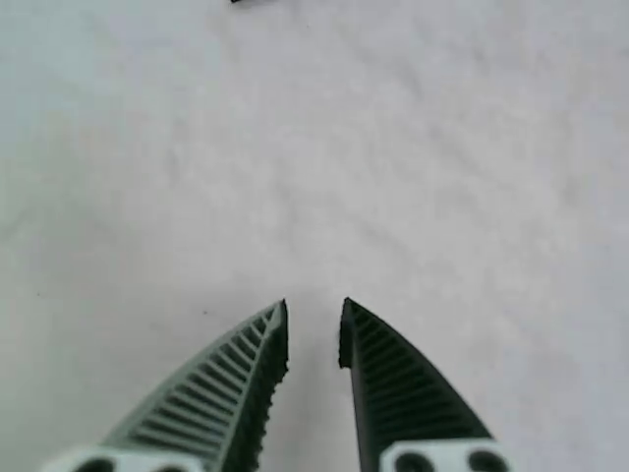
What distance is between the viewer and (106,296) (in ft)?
0.461

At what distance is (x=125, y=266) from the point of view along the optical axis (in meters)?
0.140

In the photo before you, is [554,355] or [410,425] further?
[554,355]

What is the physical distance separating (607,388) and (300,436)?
3.36 inches

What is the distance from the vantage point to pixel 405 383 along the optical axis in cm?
9.5

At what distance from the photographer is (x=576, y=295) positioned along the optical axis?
4.85 inches

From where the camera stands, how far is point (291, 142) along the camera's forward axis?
0.135m

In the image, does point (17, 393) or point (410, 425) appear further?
point (17, 393)

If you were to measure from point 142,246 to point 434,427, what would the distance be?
99 millimetres

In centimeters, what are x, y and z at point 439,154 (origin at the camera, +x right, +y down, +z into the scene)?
(3.9, -2.2, 13.0)

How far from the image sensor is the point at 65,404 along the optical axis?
140 millimetres

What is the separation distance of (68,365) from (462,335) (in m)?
0.120

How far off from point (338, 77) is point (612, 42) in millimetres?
79

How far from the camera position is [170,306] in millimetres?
137

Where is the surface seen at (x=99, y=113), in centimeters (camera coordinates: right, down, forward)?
(-6.7, -3.8, 14.6)

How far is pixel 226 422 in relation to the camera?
0.086m

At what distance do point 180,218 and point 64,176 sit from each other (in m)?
0.042

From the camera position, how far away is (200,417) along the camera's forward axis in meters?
0.087

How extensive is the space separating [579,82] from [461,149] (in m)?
0.038

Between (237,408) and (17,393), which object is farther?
(17,393)

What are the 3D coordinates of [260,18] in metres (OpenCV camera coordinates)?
(-0.014, -0.067, 0.141)
